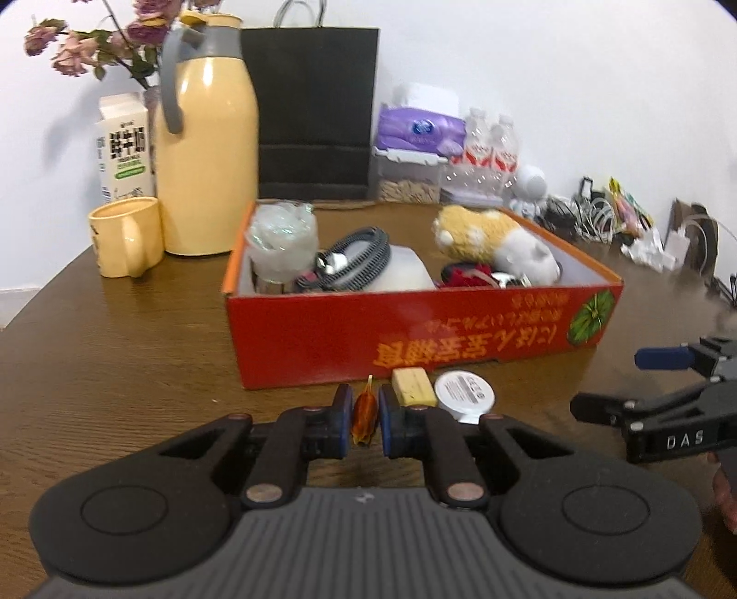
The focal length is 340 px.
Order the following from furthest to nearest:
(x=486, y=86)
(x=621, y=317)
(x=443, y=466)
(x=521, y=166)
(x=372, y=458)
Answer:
(x=521, y=166), (x=486, y=86), (x=621, y=317), (x=372, y=458), (x=443, y=466)

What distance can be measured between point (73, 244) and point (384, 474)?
2.647ft

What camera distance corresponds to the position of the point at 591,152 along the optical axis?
2.157 ft

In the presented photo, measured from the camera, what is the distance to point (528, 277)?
0.968ft

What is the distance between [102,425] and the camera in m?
0.163

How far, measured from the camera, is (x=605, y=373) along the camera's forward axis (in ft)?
0.817

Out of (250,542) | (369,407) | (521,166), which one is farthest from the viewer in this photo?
(521,166)

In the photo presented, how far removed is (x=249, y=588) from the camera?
3.5 centimetres

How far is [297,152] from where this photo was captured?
484mm

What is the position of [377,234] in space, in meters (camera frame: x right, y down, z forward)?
(0.008, -0.055, 0.253)

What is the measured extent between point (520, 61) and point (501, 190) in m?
0.301

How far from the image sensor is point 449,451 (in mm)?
75

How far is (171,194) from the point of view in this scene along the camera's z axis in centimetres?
34.9

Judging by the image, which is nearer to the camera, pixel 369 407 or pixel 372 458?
pixel 369 407

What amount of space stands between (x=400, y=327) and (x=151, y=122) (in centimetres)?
48.3

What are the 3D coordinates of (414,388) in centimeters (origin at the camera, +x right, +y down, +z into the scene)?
(3.0, 5.0, 21.1)

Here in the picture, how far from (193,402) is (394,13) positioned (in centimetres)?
68.4

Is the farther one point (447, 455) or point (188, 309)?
point (188, 309)

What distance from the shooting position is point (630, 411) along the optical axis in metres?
0.136

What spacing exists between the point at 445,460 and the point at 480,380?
0.164 metres

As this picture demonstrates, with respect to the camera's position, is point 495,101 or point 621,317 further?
point 495,101

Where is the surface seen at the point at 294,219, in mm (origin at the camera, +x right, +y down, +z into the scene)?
(-54, -67, 248)

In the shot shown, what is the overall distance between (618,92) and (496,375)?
2.913 feet
